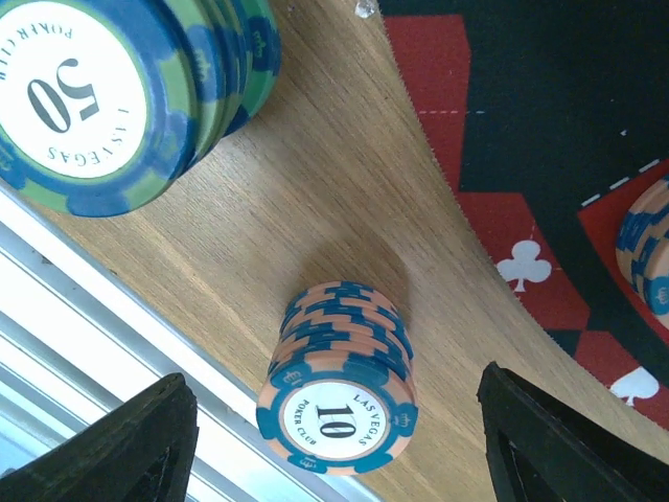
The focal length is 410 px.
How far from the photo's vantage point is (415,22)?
3.66 inches

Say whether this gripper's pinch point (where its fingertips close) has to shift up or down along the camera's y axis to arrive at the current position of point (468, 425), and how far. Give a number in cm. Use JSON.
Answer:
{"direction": "down", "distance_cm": 2.8}

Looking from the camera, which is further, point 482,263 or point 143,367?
point 143,367

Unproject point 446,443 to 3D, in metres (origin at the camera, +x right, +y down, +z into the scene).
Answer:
(0.040, 0.069, 0.148)

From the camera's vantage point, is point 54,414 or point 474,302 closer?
point 474,302

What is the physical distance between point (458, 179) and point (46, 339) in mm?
145

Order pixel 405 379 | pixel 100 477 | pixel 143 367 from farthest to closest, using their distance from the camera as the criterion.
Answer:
pixel 143 367 → pixel 405 379 → pixel 100 477

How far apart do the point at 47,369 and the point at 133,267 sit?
5.9 cm

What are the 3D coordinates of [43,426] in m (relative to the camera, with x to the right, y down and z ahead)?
(-0.114, 0.067, 0.157)

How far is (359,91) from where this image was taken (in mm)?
102

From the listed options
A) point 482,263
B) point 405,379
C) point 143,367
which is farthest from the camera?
point 143,367

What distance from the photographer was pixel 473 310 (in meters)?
0.125

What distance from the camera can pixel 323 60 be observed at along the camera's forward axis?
0.099 m

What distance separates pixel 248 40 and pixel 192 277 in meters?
0.074

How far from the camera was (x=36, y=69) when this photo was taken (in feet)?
0.203

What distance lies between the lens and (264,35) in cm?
8.3

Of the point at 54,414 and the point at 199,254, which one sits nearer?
the point at 199,254

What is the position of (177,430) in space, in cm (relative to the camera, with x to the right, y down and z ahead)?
(-3.4, 3.8, 8.6)

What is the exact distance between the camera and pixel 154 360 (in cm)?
14.1

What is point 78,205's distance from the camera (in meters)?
0.070

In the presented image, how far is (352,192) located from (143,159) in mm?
58

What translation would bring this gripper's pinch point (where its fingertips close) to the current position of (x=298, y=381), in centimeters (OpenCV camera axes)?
(-0.9, -0.3, 0.1)

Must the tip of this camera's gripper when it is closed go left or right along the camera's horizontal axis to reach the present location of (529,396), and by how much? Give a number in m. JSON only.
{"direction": "right", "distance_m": 0.036}

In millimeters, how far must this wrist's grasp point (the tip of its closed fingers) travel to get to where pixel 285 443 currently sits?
23

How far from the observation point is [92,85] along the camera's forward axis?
0.062m

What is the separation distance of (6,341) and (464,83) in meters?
0.169
